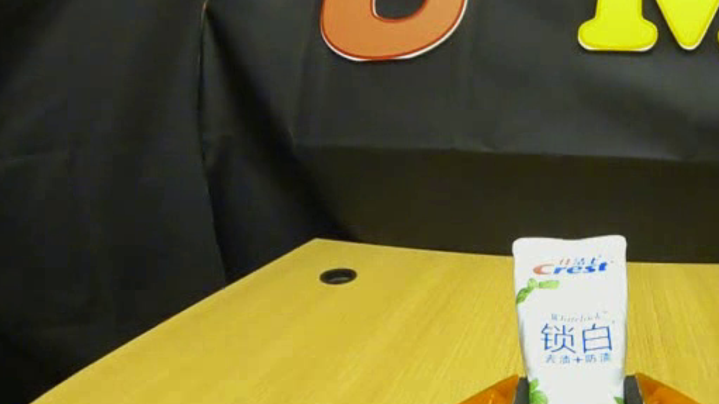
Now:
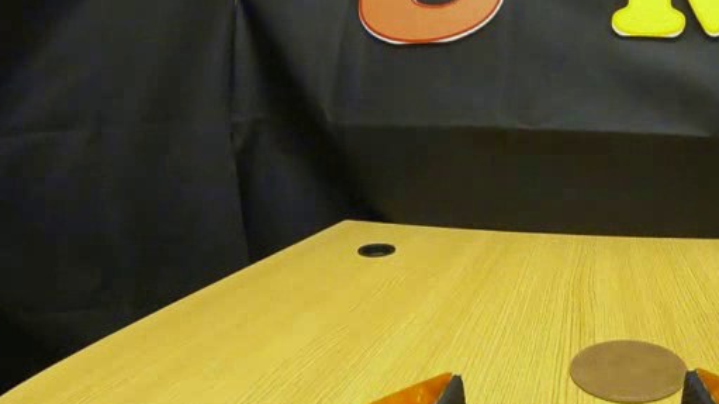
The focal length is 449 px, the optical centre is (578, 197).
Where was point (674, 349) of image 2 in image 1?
hidden
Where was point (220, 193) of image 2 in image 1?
[195, 213]
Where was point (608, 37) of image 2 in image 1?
[575, 51]
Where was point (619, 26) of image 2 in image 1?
[586, 39]
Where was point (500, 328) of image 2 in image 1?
[440, 373]
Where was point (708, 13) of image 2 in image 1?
[683, 23]
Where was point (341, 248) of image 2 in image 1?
[306, 272]
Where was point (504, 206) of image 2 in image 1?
[468, 227]
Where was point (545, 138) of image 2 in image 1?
[507, 160]
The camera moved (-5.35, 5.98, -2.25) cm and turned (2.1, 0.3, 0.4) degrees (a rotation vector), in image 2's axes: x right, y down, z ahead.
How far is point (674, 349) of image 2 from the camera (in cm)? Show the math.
In image 1: hidden, so can't triangulate
Estimated depth ~ 34.2 cm
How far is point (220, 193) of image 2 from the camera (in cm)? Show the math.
In image 1: (195, 213)
Lens distortion: too large to triangulate
Estimated depth ~ 54.8 cm
